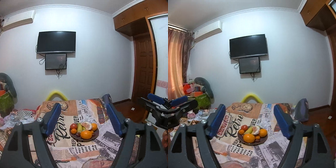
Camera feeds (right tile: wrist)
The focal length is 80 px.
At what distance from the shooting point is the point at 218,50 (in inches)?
60.68

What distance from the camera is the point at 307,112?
3.909 ft

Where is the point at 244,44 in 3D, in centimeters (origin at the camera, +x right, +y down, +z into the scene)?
(-13.8, -75.2, 138.2)

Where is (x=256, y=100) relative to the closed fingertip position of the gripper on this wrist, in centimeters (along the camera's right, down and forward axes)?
(9.7, 29.2, 142.3)

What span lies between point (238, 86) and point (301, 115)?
1.376 m

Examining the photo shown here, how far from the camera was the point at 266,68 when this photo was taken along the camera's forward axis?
145.7 cm

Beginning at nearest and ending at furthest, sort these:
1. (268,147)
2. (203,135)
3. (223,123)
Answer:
(203,135) → (268,147) → (223,123)

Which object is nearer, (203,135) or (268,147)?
(203,135)

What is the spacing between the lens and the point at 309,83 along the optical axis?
1362 millimetres

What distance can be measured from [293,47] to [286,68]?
470mm

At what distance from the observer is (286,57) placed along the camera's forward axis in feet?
4.489

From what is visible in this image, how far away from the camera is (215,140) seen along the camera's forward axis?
365mm

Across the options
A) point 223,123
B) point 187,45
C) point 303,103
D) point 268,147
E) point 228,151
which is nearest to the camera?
point 228,151

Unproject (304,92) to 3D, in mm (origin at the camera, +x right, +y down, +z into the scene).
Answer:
(1106, 162, 1405)

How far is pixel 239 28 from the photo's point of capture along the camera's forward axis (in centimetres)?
139.9

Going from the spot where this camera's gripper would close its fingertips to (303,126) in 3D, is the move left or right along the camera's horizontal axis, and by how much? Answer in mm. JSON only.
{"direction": "right", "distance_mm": 55}

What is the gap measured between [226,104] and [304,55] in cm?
197.0

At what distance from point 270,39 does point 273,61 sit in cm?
46.0

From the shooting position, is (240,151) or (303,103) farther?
(303,103)

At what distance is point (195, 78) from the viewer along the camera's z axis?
5.218 feet

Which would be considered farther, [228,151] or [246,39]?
[246,39]

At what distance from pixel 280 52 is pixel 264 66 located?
43.0 centimetres

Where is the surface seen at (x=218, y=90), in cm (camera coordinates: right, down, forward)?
(-73.6, 13.7, 166.4)

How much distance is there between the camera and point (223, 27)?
1434 millimetres

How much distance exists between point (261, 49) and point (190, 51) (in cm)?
196.7

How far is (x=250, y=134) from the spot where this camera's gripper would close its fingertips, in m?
0.345

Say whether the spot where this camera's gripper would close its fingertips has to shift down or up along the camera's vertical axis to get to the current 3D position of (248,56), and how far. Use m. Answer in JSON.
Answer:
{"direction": "up", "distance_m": 0.547}
